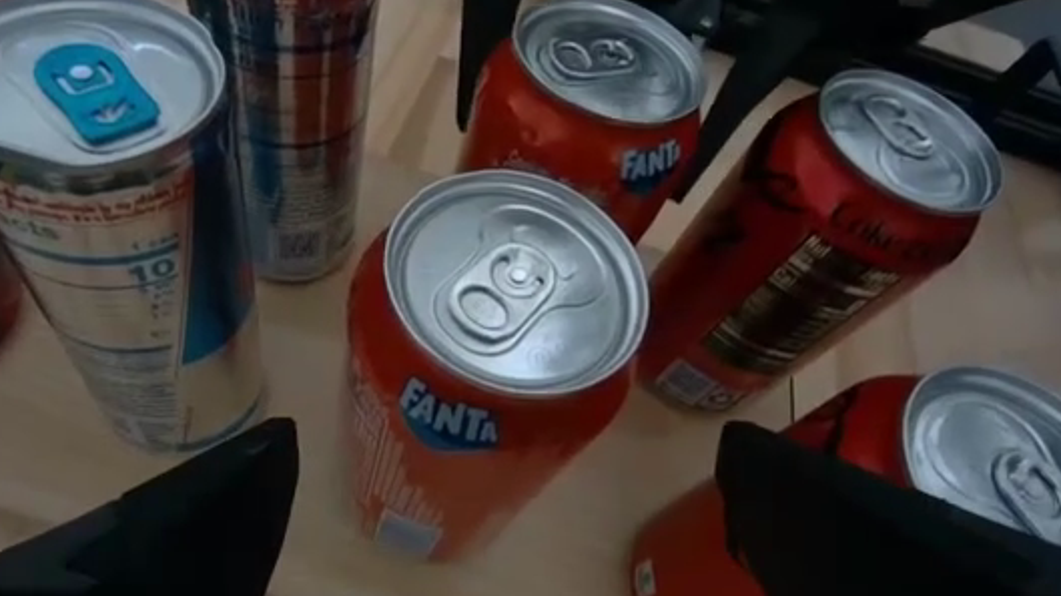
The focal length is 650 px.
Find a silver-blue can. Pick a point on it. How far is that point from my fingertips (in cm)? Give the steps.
Where the fingertips would meet: at (516, 454), depth ~ 11.0 cm
Silver-blue can: at (71, 87), depth ~ 11.8 cm
Ahead = object depth - fingertip depth = 11.8 - 11.0 = 0.8 cm
Right of the fingertips ~ -8.1 cm
Down from the fingertips ~ -6.5 cm
Total distance = sqrt(ahead**2 + right**2 + down**2) = sqrt(0.8**2 + (-8.1)**2 + (-6.5)**2) = 10.4 cm
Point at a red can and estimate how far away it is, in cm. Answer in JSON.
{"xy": [837, 221], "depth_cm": 17.6}
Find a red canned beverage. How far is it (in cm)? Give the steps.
Pixel: (498, 295)
Opposite edges: (350, 360), (626, 371)
Apparent span = sqrt((626 - 350)**2 + (371 - 360)**2) = 276 px
Actual span ~ 5.5 cm
Distance from the camera = focal length * actual span / apparent span = 650 * 5.5 / 276 = 13.0 cm
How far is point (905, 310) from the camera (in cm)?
39.3
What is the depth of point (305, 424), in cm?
24.0
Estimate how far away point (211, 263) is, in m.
0.144
